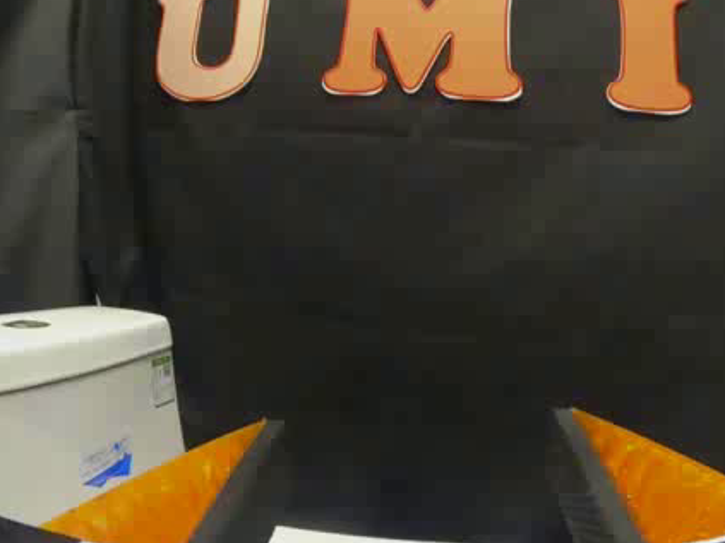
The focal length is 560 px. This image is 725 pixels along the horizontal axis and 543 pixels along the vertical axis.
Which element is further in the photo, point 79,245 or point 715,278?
point 79,245

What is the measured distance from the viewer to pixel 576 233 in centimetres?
90.0

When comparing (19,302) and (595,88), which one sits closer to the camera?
(595,88)

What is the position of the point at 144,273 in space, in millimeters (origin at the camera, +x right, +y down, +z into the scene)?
(-474, 16, 1163)

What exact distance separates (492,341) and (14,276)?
1016 millimetres

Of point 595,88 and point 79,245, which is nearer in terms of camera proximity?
point 595,88

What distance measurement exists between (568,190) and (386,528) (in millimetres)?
841

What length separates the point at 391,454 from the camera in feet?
3.357

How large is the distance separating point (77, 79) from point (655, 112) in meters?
1.261

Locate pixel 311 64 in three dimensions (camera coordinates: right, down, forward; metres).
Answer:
(-0.105, -0.445, 0.994)

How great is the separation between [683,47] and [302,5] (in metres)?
0.747

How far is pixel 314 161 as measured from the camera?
3.294 feet

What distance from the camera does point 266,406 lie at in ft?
3.555

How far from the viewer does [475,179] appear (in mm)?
933

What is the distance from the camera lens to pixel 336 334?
3.351 ft

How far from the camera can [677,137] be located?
0.846 m

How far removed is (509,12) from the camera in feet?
2.933
